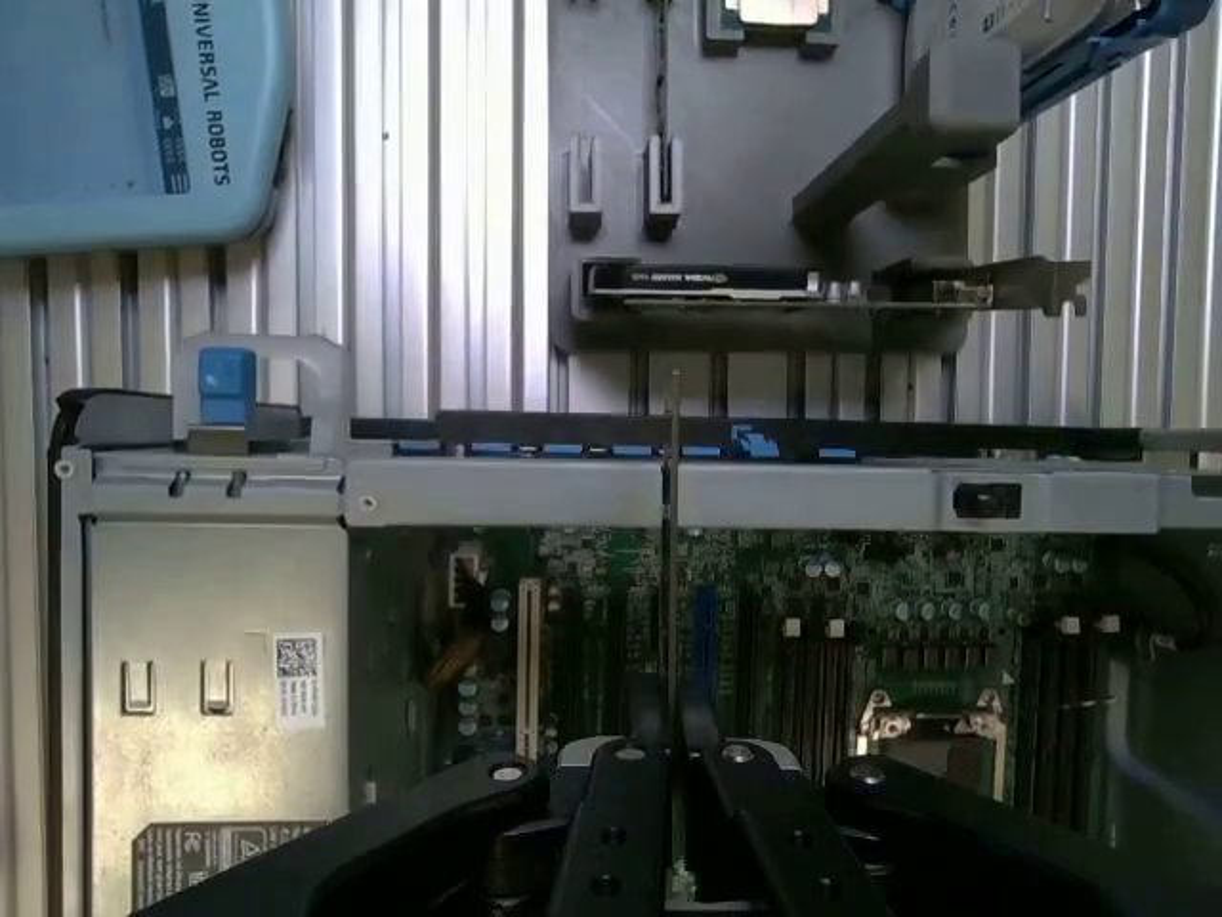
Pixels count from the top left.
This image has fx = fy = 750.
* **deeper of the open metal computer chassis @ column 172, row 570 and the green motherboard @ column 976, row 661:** green motherboard
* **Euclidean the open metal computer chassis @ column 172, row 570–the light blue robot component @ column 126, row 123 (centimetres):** 23
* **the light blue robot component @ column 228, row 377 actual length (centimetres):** 2
